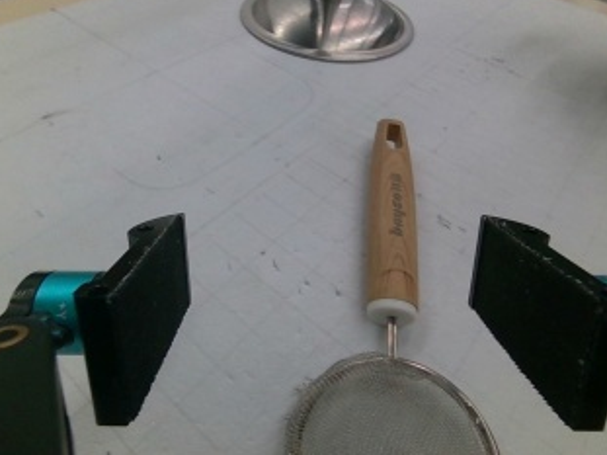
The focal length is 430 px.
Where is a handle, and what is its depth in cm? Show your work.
Position in the image: (393, 239)
Edge pixels: (369, 221), (414, 221)
Apparent size = 414 - 369 = 45 px
Actual size ≈ 2.1 cm
Depth = focal length · actual size / apparent size = 430 · 2.1 / 45 = 20.1 cm
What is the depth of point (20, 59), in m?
0.292
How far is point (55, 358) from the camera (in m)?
0.060
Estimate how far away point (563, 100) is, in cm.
31.2
